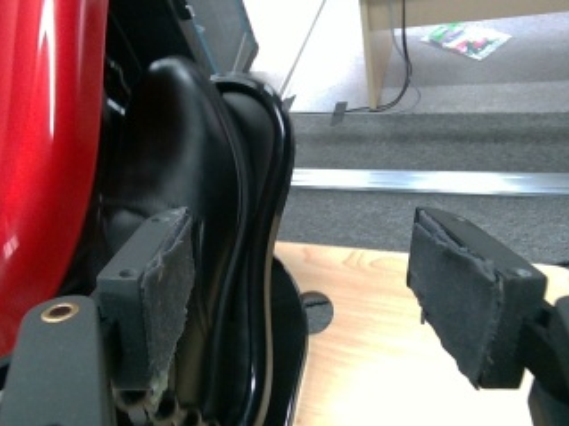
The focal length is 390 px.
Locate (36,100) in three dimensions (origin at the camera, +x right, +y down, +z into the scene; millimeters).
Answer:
(-78, -35, 119)

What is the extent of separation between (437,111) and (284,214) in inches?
28.90

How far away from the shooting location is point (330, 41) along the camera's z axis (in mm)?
2042

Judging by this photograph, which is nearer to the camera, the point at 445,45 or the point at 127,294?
the point at 127,294

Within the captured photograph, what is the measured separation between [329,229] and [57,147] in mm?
1234

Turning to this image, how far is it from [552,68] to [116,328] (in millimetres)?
1907

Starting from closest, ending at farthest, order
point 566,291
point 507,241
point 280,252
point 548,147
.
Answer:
point 566,291, point 280,252, point 507,241, point 548,147

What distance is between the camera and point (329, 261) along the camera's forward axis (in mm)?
455

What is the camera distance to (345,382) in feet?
1.21

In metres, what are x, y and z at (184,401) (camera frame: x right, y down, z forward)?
(-0.055, 0.104, 0.211)

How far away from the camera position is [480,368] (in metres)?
0.07

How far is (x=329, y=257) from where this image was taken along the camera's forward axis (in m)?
0.46

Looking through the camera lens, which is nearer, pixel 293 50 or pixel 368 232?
pixel 368 232

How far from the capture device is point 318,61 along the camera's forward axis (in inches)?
77.56

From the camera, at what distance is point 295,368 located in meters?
0.38

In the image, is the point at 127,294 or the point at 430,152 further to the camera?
the point at 430,152

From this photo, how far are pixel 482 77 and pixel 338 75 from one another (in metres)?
0.61

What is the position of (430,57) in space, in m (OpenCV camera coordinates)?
(0.655, -0.696, 1.756)

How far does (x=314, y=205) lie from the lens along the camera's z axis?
140.9 cm

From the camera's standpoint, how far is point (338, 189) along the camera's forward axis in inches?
56.22

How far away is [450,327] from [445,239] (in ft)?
0.06

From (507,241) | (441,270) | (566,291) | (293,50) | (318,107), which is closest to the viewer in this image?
(441,270)

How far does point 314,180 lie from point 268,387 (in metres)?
1.24
